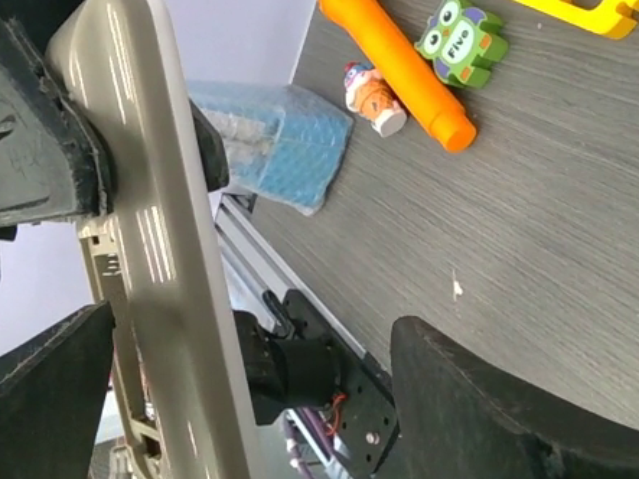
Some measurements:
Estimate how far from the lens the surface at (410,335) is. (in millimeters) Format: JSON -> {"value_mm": 130}
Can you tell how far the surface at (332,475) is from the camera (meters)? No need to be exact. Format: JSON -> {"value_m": 0.57}
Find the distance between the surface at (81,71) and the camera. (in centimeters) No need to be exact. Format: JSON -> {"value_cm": 14}
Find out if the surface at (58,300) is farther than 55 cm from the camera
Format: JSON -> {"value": true}
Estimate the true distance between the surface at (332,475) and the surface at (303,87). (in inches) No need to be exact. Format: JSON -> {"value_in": 15}
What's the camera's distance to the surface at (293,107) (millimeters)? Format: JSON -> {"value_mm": 573}
